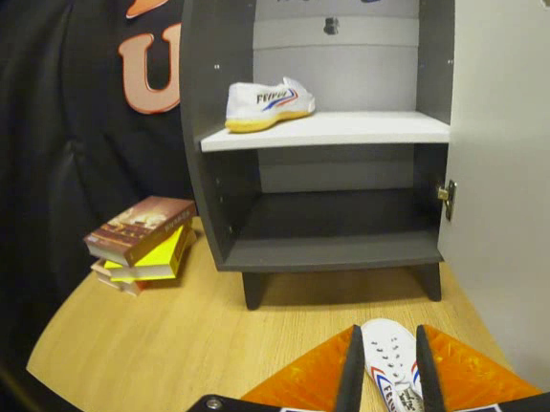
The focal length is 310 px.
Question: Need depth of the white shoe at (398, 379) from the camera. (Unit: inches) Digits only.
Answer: 11.2

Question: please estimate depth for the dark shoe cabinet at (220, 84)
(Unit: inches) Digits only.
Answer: 18.2

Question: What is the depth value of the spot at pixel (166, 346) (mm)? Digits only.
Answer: 460

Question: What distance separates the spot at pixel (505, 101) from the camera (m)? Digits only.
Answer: 0.206

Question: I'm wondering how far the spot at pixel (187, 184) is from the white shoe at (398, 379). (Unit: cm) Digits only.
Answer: 85.4

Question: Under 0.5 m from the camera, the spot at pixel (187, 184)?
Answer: No.

